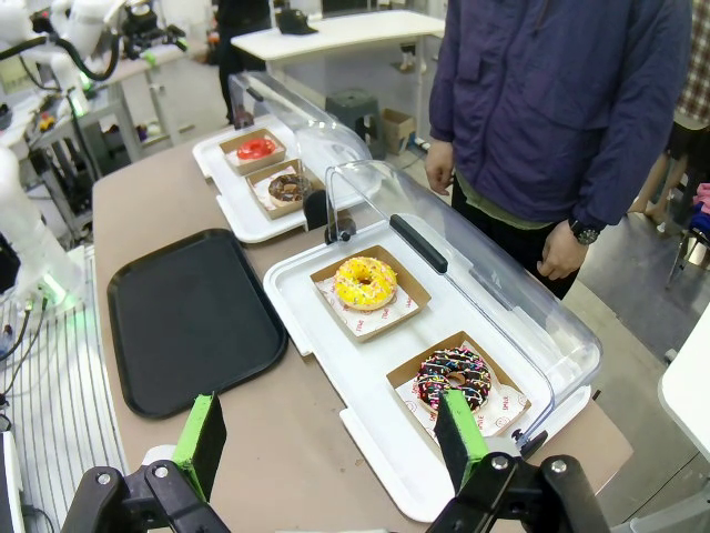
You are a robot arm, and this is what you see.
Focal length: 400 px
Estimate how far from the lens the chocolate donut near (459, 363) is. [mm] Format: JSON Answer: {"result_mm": 481}
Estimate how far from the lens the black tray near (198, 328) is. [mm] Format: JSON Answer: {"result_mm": 591}
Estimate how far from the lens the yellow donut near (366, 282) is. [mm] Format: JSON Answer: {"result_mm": 604}
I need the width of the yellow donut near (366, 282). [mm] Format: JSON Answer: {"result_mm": 90}
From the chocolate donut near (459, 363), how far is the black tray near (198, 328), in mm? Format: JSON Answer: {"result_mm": 393}
